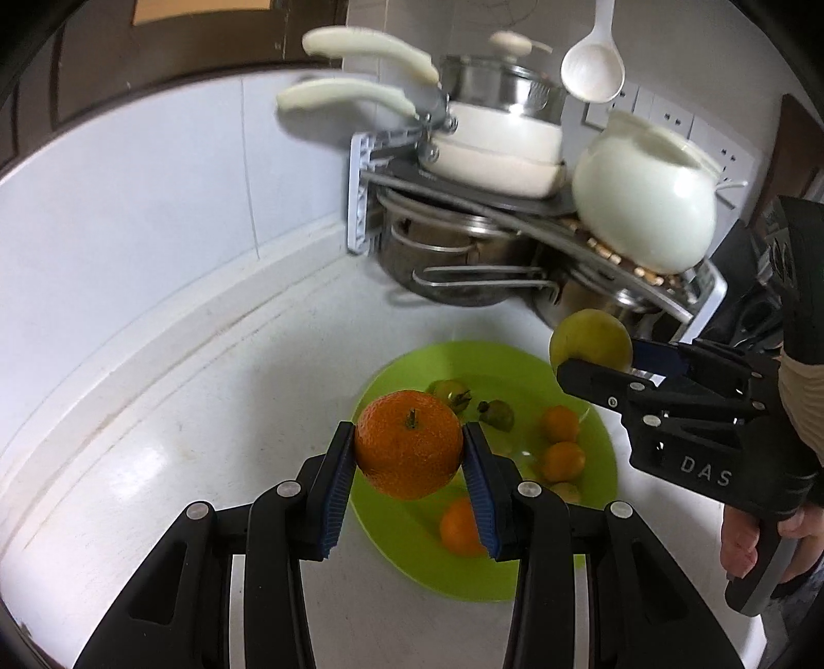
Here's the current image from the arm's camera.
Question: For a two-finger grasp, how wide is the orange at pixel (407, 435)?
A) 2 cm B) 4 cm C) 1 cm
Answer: B)

